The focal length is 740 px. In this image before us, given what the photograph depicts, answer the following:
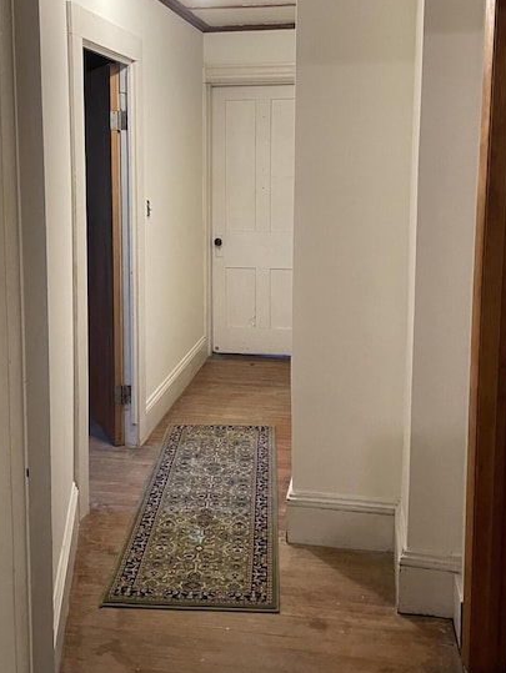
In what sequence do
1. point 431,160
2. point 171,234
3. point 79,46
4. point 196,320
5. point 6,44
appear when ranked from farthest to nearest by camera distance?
point 196,320
point 171,234
point 79,46
point 431,160
point 6,44

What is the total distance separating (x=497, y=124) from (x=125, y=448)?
258 centimetres

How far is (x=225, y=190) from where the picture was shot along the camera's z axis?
5.26m

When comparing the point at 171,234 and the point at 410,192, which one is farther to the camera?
the point at 171,234

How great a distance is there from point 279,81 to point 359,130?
260 centimetres

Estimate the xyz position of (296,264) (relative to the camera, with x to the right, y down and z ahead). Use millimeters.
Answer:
(163, -276, 2782)

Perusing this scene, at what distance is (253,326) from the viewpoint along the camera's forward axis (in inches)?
215

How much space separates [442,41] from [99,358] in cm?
247

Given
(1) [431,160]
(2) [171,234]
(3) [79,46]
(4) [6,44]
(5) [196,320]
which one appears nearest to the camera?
(4) [6,44]

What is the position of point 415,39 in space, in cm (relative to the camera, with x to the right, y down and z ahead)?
(57, -103, 251)

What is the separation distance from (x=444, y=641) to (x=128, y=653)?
0.99 m

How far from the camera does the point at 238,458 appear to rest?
12.2ft

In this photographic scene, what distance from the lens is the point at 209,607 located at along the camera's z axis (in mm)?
2568

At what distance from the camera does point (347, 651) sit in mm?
2396

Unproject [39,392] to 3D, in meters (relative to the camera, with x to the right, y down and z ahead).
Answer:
(-0.33, 0.09, 1.14)

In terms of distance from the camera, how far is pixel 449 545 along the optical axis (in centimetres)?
254

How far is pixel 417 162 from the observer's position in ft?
7.61

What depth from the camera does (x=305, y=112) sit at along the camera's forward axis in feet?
8.64

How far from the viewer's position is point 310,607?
2.61 m

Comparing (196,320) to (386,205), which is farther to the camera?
(196,320)

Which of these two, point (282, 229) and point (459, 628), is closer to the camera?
point (459, 628)

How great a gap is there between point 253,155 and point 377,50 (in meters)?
2.67

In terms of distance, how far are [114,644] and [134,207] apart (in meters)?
2.05
